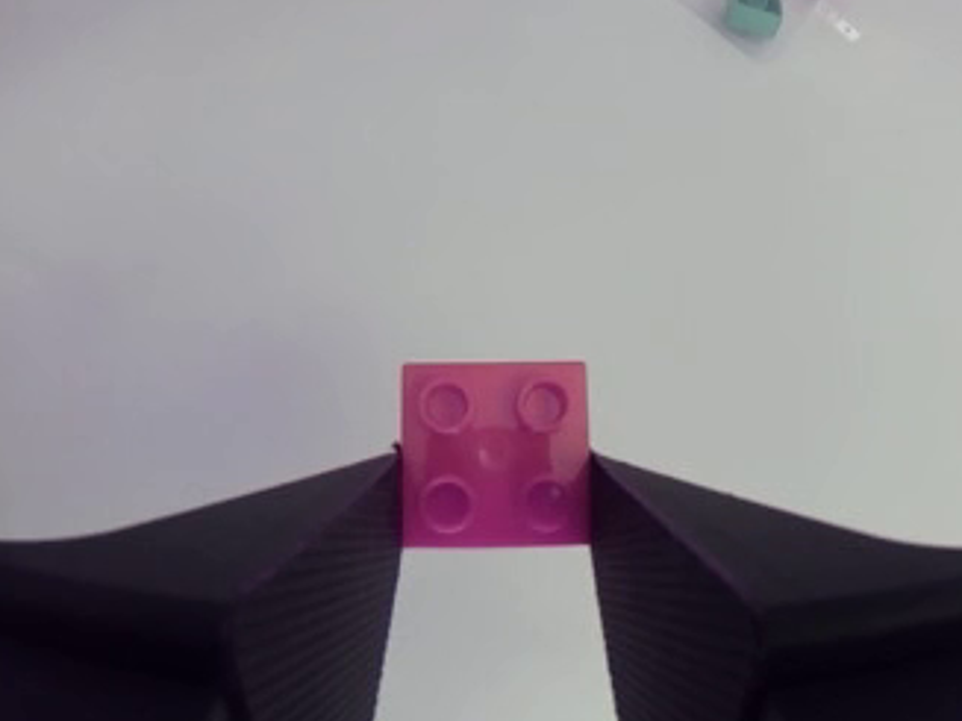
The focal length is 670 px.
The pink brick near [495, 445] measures 3.0 centimeters across.
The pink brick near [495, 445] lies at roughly 10.7 centimeters from the camera.
